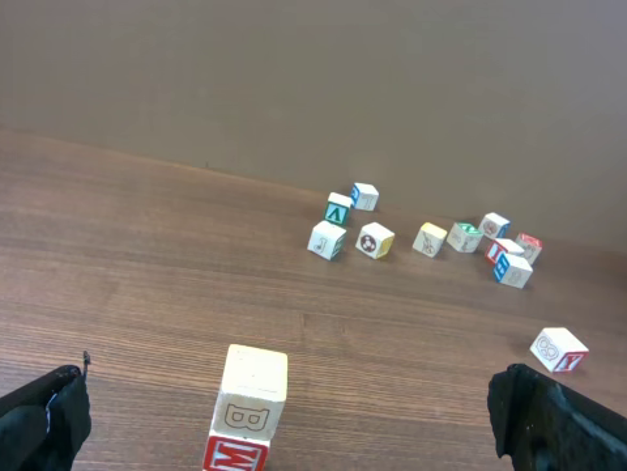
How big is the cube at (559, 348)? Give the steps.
Actual size ~ 4.1 cm
Edges: (543, 365), (572, 335)
Size in pixels = sqrt((572 - 543)**2 + (365 - 335)**2) = 42 px
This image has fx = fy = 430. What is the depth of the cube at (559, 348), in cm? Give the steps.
Distance from the camera = focal length * actual size / size in pixels = 430 * 4.1 / 42 = 42.0 cm
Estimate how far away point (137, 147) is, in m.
0.591
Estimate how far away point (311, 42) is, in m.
0.529
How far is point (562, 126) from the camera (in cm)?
60.2
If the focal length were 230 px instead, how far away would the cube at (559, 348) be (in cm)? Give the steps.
Distance from the camera = focal length * actual size / size in pixels = 230 * 4.1 / 42 = 22.5 cm
